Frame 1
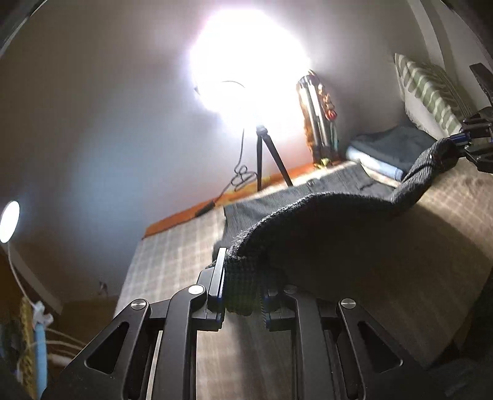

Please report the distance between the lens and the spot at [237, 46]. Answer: 39.8 cm
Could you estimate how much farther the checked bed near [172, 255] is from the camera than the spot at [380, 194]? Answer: 10.6 cm
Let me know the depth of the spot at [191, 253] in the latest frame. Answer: 40.8 cm
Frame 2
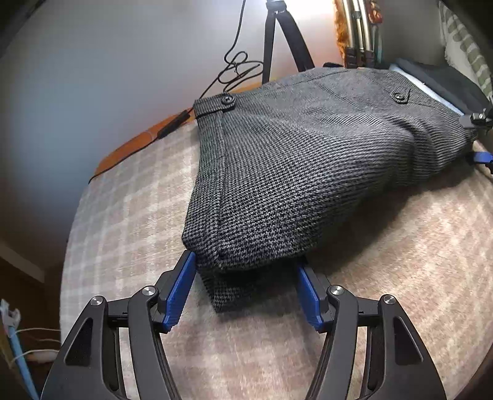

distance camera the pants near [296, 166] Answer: 10.9 cm
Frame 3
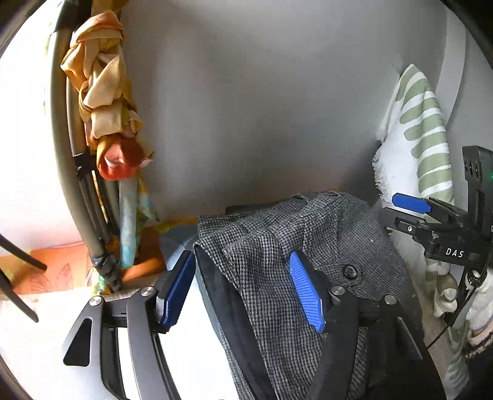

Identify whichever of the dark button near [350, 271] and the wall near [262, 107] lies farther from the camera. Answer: The wall
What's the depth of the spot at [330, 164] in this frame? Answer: 35.9 cm
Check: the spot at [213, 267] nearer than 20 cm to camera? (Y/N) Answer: Y
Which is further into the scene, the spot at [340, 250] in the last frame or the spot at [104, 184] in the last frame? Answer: The spot at [340, 250] in the last frame
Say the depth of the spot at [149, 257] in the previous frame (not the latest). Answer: 15.9 cm
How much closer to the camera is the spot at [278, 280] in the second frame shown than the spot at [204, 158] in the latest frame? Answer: 10.6 cm
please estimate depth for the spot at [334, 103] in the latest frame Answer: 24.9 cm
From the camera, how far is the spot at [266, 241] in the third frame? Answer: 16.2 cm
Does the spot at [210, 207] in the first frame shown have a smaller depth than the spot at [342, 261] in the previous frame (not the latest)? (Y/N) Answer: N
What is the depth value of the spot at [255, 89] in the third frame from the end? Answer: 48.0 cm
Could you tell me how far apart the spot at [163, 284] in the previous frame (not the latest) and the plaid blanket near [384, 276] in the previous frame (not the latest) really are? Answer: 14.1 cm
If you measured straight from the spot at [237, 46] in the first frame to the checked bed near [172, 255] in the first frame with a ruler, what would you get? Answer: 59.1 cm
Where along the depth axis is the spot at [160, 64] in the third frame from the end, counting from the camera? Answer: 39.3 cm
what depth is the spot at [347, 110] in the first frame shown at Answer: 56.0 cm
